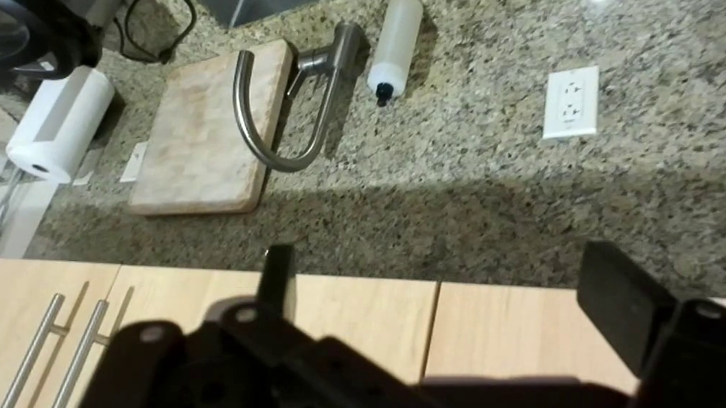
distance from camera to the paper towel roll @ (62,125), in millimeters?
1333 mm
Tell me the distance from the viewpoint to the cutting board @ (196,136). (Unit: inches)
45.8 in
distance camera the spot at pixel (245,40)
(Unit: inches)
44.9 in
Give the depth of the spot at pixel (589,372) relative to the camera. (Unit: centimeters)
31.9 cm
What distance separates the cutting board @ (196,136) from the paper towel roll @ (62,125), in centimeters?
43.9 cm
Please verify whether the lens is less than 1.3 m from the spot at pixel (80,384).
yes
